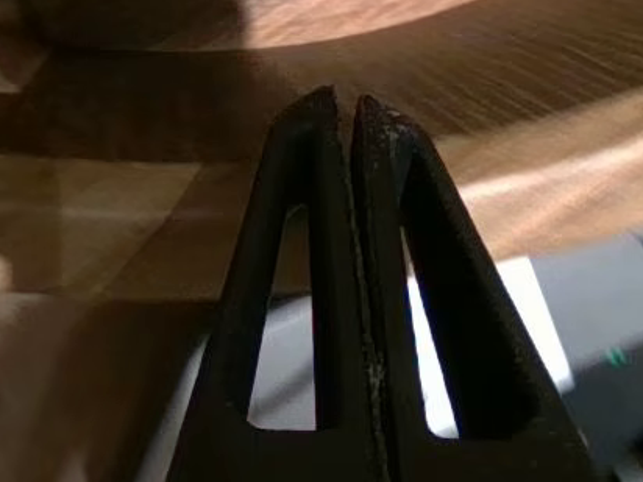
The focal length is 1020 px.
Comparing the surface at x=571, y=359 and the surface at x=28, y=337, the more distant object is the surface at x=28, y=337.
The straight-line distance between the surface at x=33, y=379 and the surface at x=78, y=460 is 8cm.
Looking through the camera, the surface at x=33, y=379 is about 78cm away.
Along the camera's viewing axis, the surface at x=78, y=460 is 81cm out.
